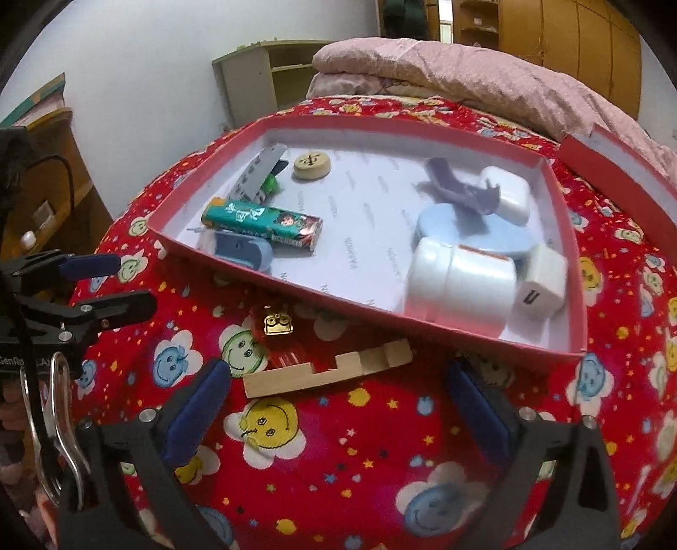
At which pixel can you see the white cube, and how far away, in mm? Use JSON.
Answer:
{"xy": [542, 284], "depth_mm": 97}

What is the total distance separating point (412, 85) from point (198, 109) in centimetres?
115.0

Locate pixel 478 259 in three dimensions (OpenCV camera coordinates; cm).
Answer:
(5.5, -1.0, 9.2)

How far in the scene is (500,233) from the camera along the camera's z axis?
0.128m

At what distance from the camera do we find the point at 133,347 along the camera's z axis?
5.40 inches

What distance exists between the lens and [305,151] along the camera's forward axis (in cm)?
22.9

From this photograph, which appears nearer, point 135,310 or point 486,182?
point 135,310

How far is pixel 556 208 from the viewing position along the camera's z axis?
12.6 centimetres

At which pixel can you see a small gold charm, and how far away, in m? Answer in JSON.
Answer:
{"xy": [278, 325], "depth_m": 0.120}

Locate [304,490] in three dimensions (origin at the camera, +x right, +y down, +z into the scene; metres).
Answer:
(-0.015, 0.090, 0.087)

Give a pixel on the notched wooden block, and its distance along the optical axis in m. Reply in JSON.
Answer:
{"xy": [289, 380], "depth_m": 0.106}

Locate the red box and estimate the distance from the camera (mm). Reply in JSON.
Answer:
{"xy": [381, 315], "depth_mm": 98}

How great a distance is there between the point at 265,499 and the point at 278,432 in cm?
3.6

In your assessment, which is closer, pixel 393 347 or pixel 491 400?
pixel 491 400

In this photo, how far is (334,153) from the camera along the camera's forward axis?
220 millimetres

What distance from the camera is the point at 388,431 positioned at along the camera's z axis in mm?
99

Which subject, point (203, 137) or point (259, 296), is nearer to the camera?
point (259, 296)

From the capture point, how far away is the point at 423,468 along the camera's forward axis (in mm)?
87

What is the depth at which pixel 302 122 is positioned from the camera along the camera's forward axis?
22.3cm

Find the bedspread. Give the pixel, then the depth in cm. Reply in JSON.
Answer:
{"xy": [339, 487], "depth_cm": 8.7}

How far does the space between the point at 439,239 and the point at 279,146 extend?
14.0 cm

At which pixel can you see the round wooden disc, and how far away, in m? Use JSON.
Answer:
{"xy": [312, 165], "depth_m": 0.190}

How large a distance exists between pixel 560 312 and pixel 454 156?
6.02 inches
